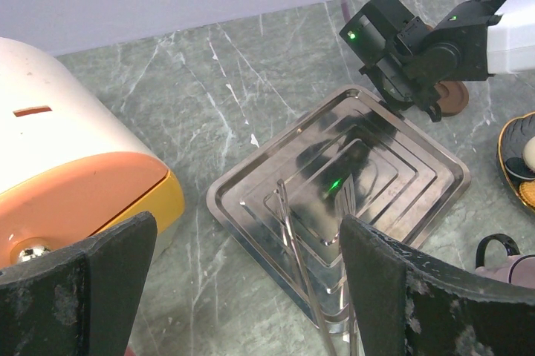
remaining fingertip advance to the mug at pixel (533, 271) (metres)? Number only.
0.072
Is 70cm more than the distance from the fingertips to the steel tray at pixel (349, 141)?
Yes
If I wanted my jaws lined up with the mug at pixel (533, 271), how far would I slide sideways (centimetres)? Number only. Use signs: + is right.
+32.0
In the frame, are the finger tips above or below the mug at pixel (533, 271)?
Above
